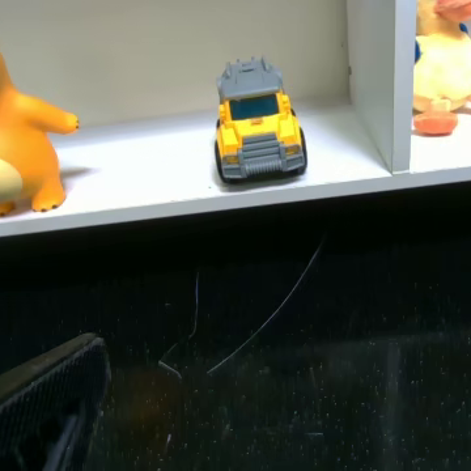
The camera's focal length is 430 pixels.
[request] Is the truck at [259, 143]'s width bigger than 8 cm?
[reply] no
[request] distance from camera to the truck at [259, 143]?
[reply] Roughly 27.8 cm.
